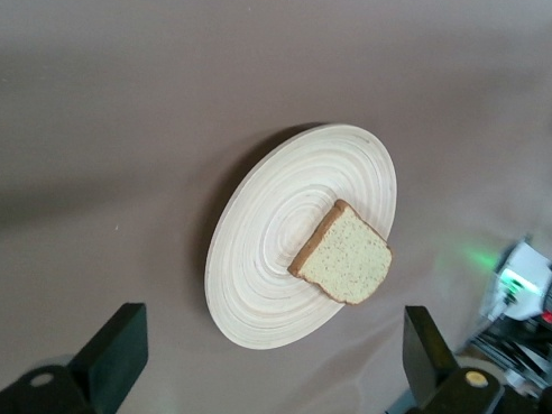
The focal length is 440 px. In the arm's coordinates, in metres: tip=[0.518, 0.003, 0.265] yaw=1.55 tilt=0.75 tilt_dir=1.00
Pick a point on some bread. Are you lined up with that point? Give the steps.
Bread: pixel (343, 259)
Spot straight below the gripper: (86, 116)
Error right in the picture ≈ 0.256 m
Error up in the picture ≈ -0.260 m
Picture right, in the arm's axes = (cos(yaw), sin(yaw)) = (cos(1.55), sin(1.55)) = (0.021, 1.000)
Picture up, in the arm's axes = (-sin(yaw), cos(yaw)) = (-1.000, 0.021)
Move = error right × picture right + error up × picture up = 0.256 × (0.021, 1.000) + (-0.260) × (-1.000, 0.021) = (0.265, 0.251) m
Target = tip + move = (0.518, 0.003) + (0.265, 0.251) = (0.783, 0.254) m
Length of the move = √(0.265² + 0.251²) = 0.365 m
Lined up (within 0.02 m)? 0.365 ≥ 0.02, so no
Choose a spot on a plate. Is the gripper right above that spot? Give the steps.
Plate: pixel (264, 307)
Spot straight below the gripper: (86, 116)
Error right in the picture ≈ 0.139 m
Error up in the picture ≈ -0.284 m
Picture right, in the arm's axes = (cos(yaw), sin(yaw)) = (cos(1.55), sin(1.55)) = (0.021, 1.000)
Picture up, in the arm's axes = (-sin(yaw), cos(yaw)) = (-1.000, 0.021)
Move = error right × picture right + error up × picture up = 0.139 × (0.021, 1.000) + (-0.284) × (-1.000, 0.021) = (0.287, 0.133) m
Target = tip + move = (0.518, 0.003) + (0.287, 0.133) = (0.805, 0.136) m
Length of the move = √(0.287² + 0.133²) = 0.316 m
Lined up (within 0.02 m)? 0.316 ≥ 0.02, so no
